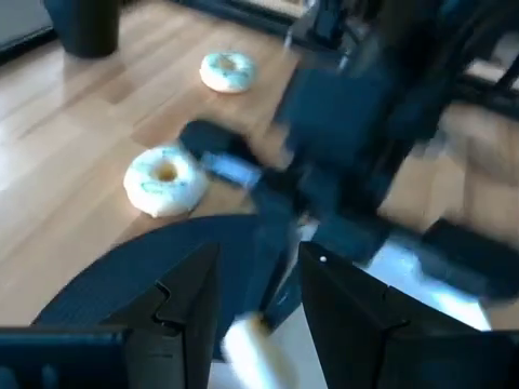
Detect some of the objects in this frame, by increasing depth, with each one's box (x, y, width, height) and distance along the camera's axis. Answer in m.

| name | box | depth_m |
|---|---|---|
| dark blue round placemat | [34, 215, 243, 144] | 0.315 |
| dark gray cup | [44, 0, 76, 58] | 0.496 |
| white frosted donut | [200, 52, 56, 41] | 0.500 |

